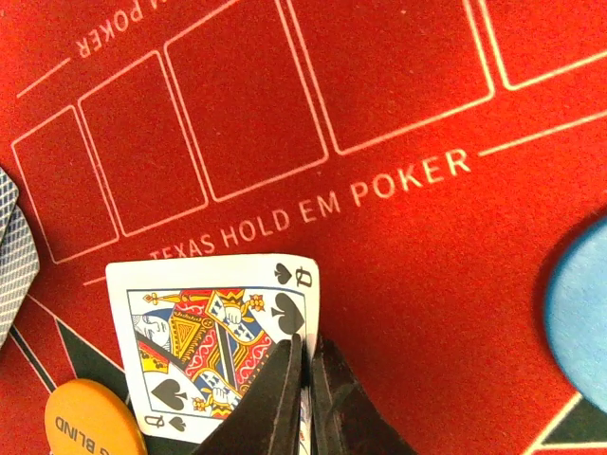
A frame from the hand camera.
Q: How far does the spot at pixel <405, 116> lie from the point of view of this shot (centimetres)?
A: Close to 8.1 cm.
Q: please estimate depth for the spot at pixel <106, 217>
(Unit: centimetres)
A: Somewhere near 11.9 cm.
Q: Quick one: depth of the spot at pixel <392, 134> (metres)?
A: Close to 0.083 m.
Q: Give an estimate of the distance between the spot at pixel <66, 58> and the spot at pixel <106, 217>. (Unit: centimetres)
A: approx 5.1 cm
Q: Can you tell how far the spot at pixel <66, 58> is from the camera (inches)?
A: That's 4.5 in.
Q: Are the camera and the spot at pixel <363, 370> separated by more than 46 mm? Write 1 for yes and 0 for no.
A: 1
